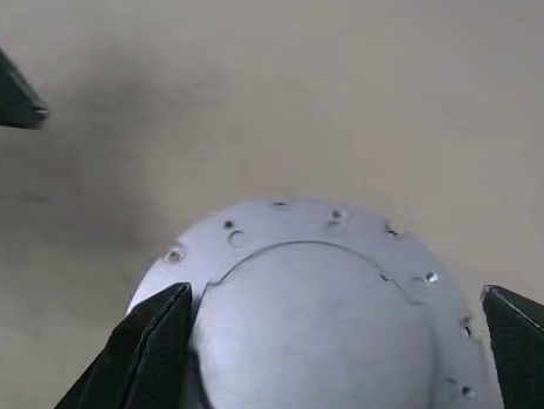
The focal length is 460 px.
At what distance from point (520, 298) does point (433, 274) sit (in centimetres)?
1.9

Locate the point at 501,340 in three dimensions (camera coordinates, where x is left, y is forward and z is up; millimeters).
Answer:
(-45, 88, -27)

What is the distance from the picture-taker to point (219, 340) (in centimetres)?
9.6

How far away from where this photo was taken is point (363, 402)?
0.09m

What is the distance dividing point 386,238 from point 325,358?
0.03m

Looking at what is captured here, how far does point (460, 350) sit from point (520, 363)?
16mm

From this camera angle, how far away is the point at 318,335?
0.10 metres

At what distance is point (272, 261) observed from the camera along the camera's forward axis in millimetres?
104

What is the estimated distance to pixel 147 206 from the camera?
0.510 ft

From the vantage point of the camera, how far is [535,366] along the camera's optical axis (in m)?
0.08

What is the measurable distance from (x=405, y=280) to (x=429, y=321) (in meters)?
0.01

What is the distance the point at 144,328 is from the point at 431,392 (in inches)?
2.30

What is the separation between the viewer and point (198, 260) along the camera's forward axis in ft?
0.35

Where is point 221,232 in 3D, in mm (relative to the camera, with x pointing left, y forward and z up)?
(12, 110, -7)

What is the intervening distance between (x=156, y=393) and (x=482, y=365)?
2.66 inches

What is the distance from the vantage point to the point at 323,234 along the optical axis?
10.8 cm

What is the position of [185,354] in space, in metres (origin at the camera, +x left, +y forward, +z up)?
(0.018, 0.094, -0.031)

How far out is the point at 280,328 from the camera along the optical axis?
96 mm
